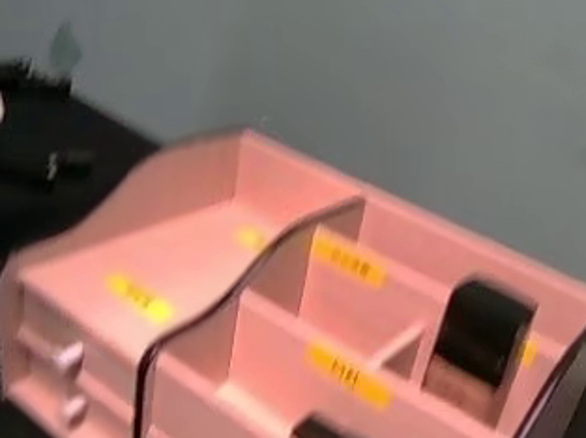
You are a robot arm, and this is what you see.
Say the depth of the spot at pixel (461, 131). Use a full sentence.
The spot at pixel (461, 131) sits 59.6 cm from the camera.

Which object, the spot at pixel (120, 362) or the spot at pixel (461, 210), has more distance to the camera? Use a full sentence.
Of the spot at pixel (120, 362) and the spot at pixel (461, 210), the more distant from the viewpoint is the spot at pixel (461, 210).

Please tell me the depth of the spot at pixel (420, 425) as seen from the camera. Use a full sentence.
From the look of it, the spot at pixel (420, 425) is 33.4 cm from the camera.

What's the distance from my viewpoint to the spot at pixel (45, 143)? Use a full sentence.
Looking through the camera, the spot at pixel (45, 143) is about 79.3 cm away.

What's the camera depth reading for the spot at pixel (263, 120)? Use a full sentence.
In this image, the depth of the spot at pixel (263, 120) is roughly 74.4 cm.

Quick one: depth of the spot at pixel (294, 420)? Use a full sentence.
The camera sees the spot at pixel (294, 420) at a depth of 38.6 cm.

